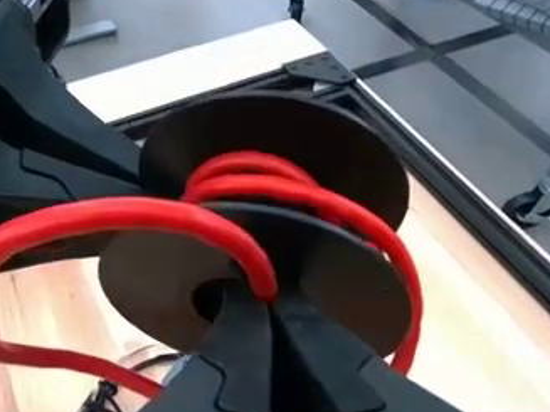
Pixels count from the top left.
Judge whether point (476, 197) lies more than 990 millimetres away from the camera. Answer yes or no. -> no
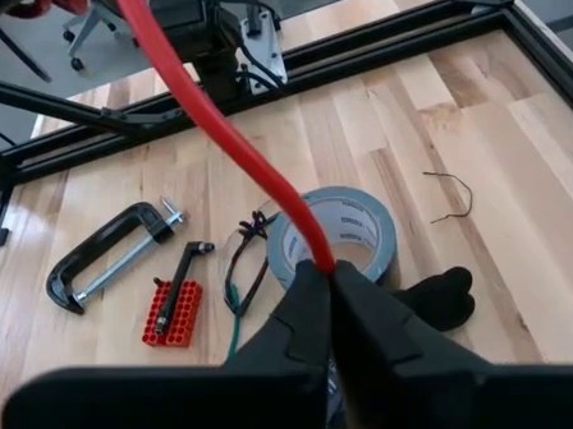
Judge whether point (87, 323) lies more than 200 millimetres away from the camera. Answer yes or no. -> yes
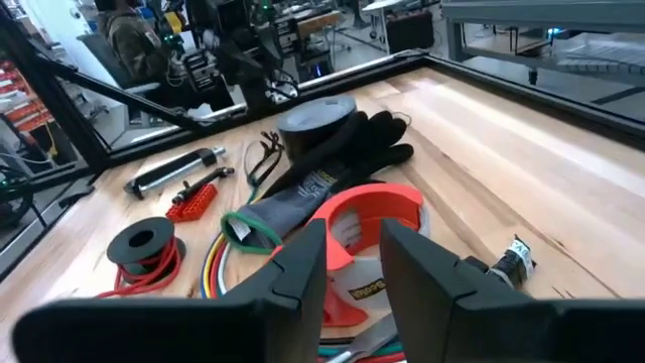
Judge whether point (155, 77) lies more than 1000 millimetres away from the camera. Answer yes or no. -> yes
